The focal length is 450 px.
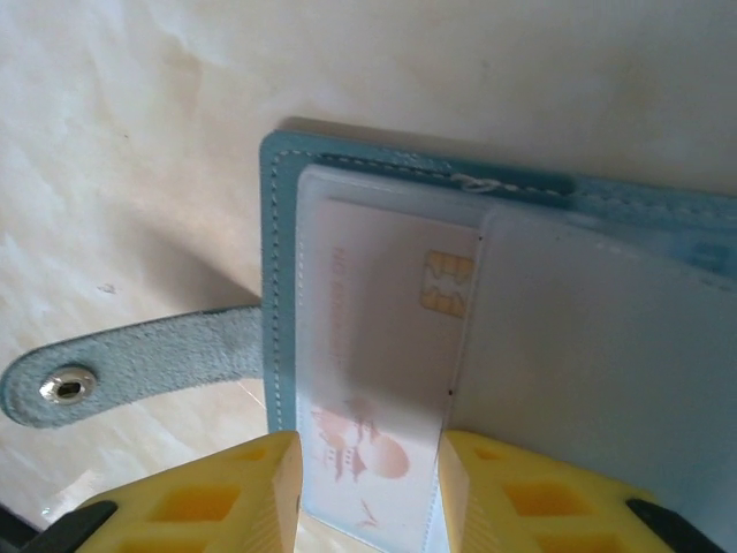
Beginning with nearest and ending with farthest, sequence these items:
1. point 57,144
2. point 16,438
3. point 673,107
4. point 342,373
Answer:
point 673,107 < point 342,373 < point 57,144 < point 16,438

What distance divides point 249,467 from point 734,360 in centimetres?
7.5

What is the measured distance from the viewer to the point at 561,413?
7.6cm

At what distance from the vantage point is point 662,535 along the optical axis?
0.182ft

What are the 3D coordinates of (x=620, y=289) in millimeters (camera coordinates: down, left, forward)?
(1, -37, 66)

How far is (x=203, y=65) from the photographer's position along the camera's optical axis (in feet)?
0.299

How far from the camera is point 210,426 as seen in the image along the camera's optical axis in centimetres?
14.0

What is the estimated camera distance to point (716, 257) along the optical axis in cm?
6.2

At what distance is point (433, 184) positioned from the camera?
0.248 ft

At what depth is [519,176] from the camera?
2.84 inches

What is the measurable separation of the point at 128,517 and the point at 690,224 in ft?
0.286

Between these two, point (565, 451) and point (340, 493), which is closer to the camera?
point (565, 451)

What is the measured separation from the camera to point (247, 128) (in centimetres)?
9.3

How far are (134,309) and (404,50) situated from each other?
0.106m

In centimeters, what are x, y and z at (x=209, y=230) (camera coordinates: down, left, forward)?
(-1.2, 3.8, 10.8)

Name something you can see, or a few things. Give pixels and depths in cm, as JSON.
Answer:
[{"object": "card holder", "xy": [274, 266], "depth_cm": 9.5}]

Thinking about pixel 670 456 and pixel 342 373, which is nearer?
pixel 670 456

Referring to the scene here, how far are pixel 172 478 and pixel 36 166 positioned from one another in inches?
4.14
